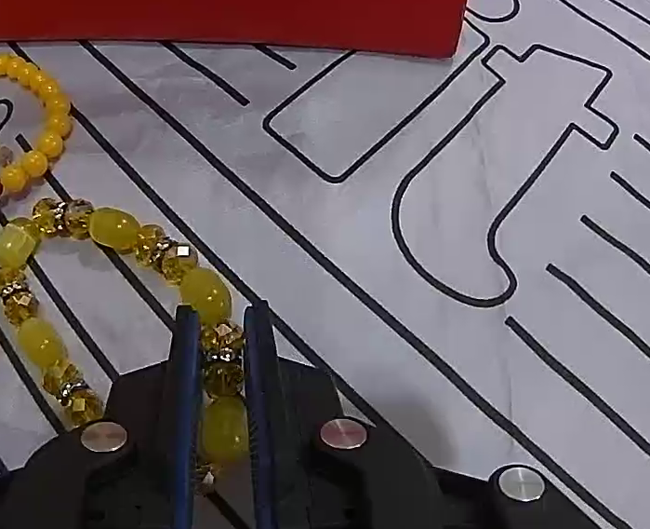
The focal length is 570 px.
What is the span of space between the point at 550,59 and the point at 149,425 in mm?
157

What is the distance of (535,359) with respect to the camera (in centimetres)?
12.8

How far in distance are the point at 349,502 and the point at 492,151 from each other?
0.357ft

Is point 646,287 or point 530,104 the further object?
point 530,104

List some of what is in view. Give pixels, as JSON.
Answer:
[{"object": "translucent yellow crystal bracelet", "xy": [119, 284]}]

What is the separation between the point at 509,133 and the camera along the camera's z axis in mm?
154

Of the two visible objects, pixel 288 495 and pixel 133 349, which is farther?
pixel 133 349

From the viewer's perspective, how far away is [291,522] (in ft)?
0.224

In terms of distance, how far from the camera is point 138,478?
72mm

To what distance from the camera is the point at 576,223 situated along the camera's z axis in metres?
0.143

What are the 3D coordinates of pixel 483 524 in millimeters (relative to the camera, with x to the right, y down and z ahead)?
(23, 36, 72)

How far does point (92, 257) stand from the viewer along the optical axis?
139mm

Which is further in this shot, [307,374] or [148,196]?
[148,196]

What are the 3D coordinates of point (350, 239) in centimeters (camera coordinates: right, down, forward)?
(0.6, -0.6, 14.1)

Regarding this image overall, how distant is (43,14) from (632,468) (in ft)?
0.693

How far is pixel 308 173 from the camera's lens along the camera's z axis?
0.149 meters

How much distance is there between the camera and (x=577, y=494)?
115mm

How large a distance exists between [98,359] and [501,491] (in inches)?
3.80
